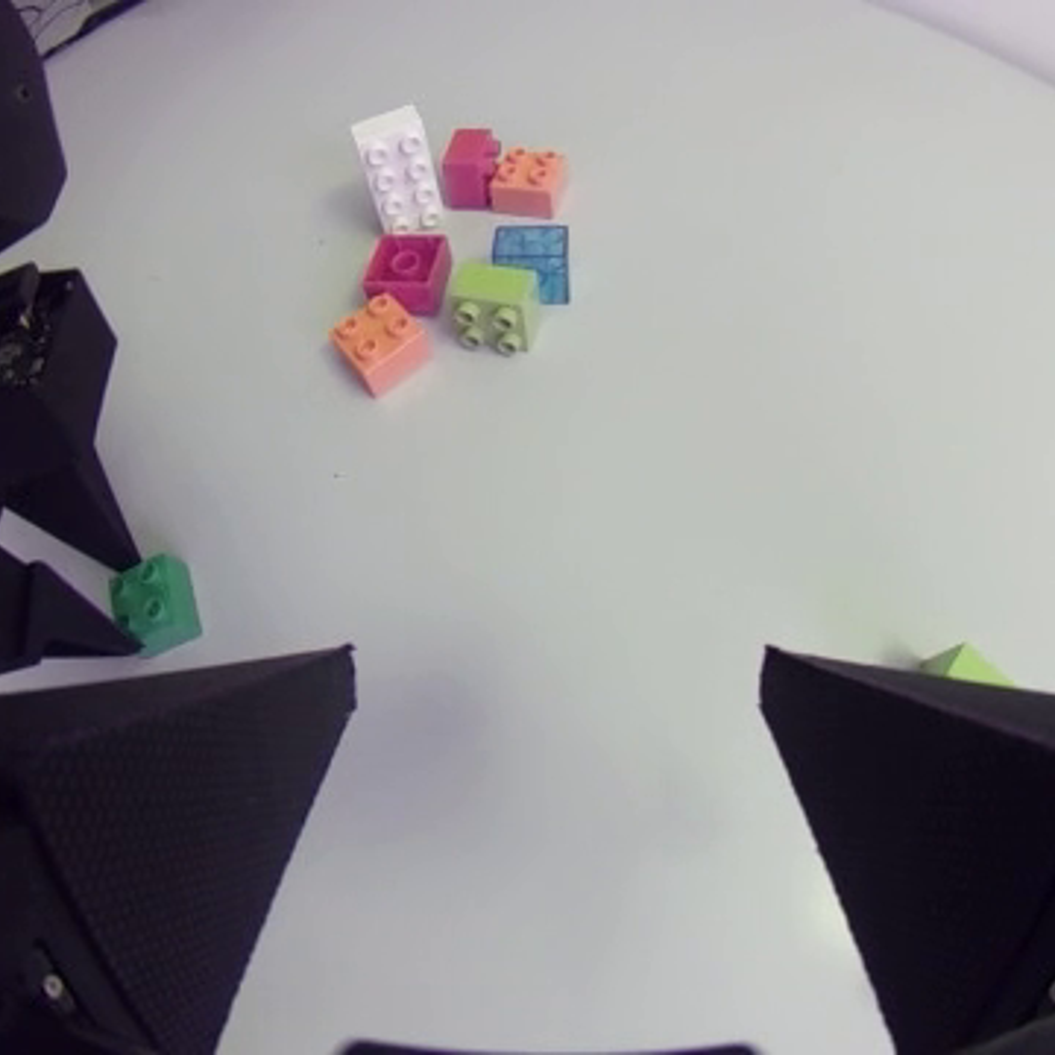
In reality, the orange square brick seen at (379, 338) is 30 mm wide.
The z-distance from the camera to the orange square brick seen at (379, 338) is 260 mm.
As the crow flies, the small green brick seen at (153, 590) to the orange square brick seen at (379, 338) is 136 mm.
